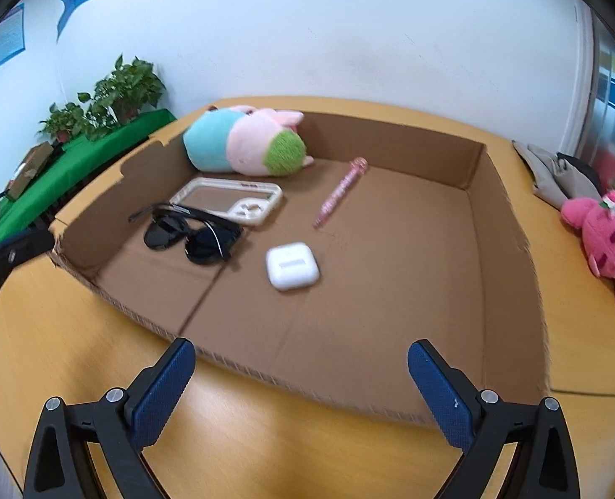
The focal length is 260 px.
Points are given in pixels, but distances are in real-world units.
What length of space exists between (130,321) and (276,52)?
92.4 cm

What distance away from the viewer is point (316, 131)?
0.372 meters

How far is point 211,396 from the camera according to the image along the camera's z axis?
16.6cm

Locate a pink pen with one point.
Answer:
(341, 192)

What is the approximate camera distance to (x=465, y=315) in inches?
7.93

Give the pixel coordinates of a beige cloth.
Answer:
(557,173)

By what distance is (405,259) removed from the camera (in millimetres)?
251

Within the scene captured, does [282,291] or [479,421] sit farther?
[282,291]

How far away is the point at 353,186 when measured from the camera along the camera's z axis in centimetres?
34.6

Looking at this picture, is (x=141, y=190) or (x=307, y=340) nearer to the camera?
(x=307, y=340)

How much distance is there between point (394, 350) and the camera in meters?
0.186

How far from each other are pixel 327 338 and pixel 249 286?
0.088 meters

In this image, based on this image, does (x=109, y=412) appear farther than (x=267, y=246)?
No

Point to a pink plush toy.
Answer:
(612,240)

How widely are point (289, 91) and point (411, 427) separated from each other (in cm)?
98.7

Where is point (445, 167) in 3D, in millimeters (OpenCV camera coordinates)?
(205, -124, 334)

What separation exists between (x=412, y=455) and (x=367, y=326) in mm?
113

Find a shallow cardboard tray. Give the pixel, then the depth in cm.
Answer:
[511,278], 16.6 cm

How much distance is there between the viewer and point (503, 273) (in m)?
0.182

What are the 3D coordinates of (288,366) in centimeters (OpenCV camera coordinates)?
(-1.4, 8.8, 18.1)

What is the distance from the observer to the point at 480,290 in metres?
0.219

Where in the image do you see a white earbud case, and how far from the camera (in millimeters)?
(293, 266), 224 millimeters

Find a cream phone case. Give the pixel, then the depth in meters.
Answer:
(229, 198), 0.331 meters
